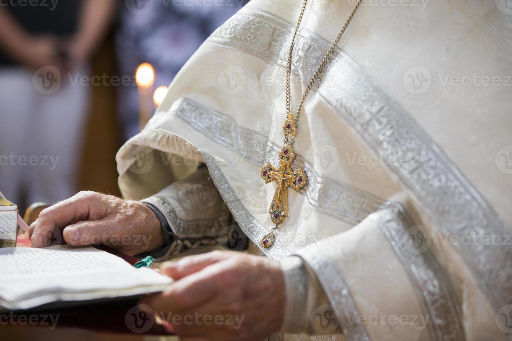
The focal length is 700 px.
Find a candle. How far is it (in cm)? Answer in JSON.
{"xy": [145, 91], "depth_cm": 138.8}
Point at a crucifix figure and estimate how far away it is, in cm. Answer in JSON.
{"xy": [282, 181], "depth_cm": 76.6}
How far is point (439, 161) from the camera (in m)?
0.633
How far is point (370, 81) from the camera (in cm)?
69.0
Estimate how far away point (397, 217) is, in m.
0.635
